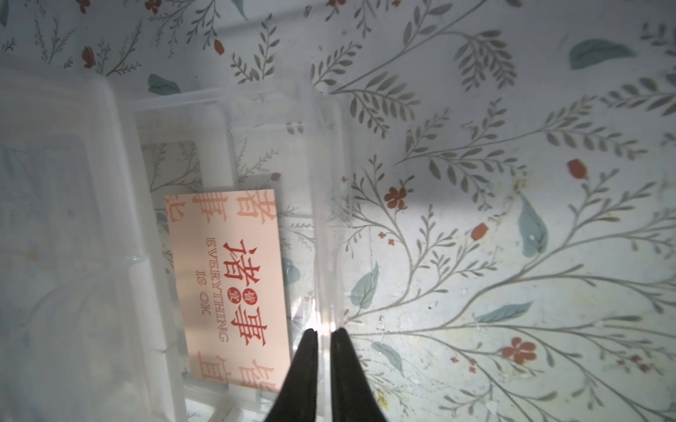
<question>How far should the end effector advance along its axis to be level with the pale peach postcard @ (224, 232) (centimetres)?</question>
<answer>around 8.0 centimetres</answer>
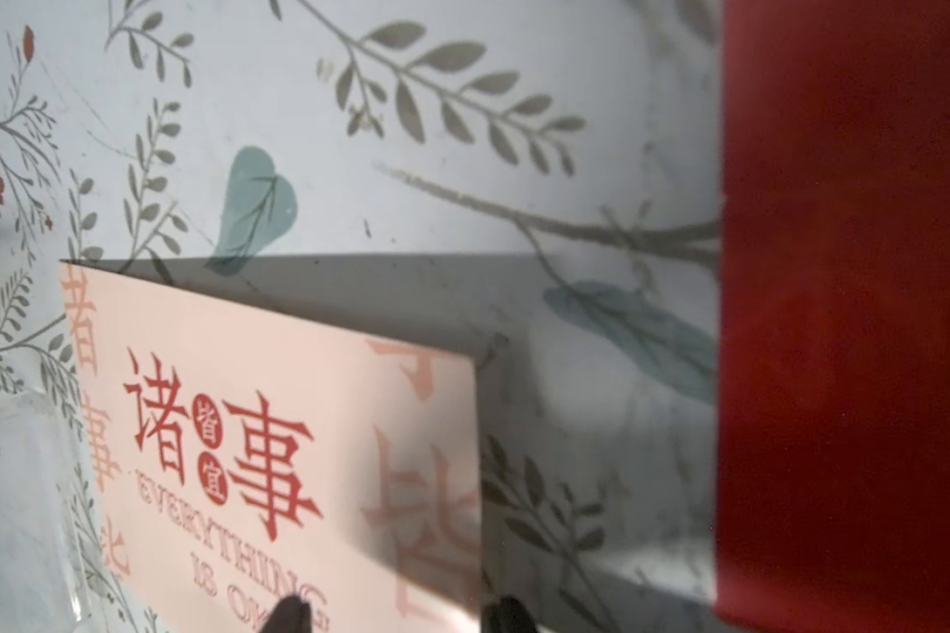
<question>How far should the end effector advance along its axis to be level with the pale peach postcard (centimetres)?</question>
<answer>around 3.3 centimetres</answer>
